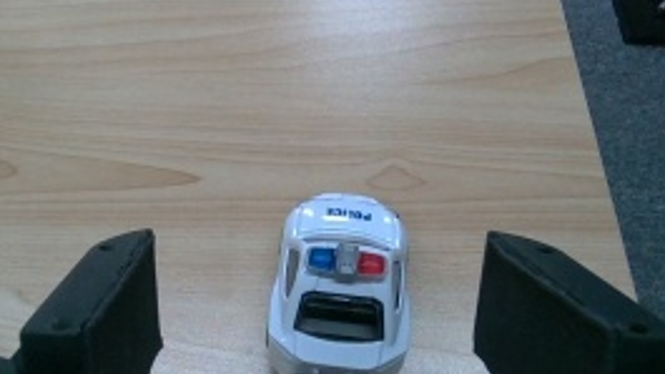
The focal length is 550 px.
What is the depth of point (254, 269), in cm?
18.8
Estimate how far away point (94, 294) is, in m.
0.08
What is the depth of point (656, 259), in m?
0.87
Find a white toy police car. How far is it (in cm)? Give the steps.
Pixel: (337, 307)
Endpoints: (275, 290), (408, 301)
Size in pixels = √((408 - 275)² + (301 - 290)²) = 133 px
True size ≈ 3.8 cm
Distance = focal length · true size / size in pixels = 550 · 3.8 / 133 = 15.7 cm
